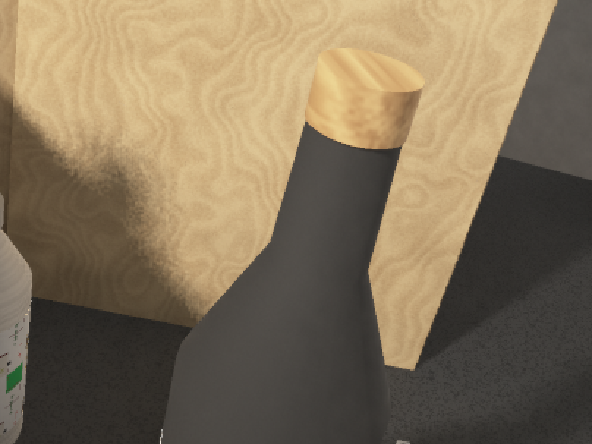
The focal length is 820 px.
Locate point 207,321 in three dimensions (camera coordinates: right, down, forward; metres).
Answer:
(-0.030, 0.033, 0.273)

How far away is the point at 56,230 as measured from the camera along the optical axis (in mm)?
546

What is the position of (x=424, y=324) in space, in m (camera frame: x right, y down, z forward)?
(0.089, 0.071, 0.583)

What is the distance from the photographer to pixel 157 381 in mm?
533

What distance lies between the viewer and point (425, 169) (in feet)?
1.706

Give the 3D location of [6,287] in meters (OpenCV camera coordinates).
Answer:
(-0.145, 0.033, 0.401)

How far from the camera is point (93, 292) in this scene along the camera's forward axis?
57.3 centimetres

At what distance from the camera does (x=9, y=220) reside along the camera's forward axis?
543mm

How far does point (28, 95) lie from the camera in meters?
0.496

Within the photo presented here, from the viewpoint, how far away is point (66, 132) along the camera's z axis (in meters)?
0.508

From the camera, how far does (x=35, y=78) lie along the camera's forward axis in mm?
490

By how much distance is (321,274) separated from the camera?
244 millimetres
